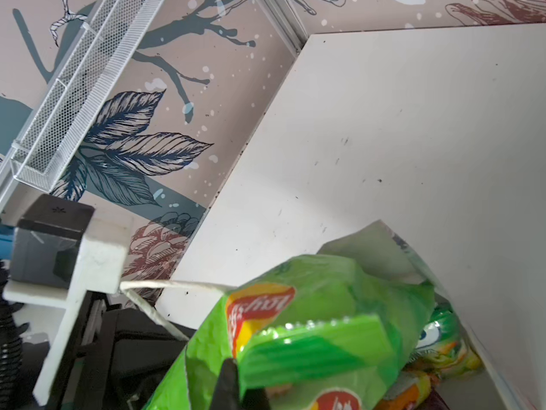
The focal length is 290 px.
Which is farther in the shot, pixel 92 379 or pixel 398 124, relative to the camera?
pixel 398 124

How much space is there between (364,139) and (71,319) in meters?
0.482

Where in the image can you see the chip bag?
[320, 346]

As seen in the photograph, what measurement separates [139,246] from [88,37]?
1.364 feet

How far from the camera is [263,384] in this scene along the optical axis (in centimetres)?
7.6

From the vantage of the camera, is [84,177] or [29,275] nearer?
[29,275]

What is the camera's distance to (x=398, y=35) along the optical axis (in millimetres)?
555

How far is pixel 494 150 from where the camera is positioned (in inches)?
15.91

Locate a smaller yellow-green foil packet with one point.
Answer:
(444, 346)

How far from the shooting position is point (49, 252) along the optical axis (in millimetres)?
113

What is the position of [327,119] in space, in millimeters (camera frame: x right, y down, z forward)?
(100, -152, 574)

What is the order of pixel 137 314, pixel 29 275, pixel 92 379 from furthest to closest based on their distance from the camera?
pixel 137 314, pixel 92 379, pixel 29 275

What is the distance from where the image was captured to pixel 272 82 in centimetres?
75.9

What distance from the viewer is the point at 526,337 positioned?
0.325 m

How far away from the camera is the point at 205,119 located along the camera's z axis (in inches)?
26.28

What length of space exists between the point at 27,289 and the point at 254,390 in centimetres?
11.1

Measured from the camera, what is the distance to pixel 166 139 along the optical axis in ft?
2.034

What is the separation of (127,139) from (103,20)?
0.199 m

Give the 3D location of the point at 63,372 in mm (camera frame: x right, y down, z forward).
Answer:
(-112, 83, 141)
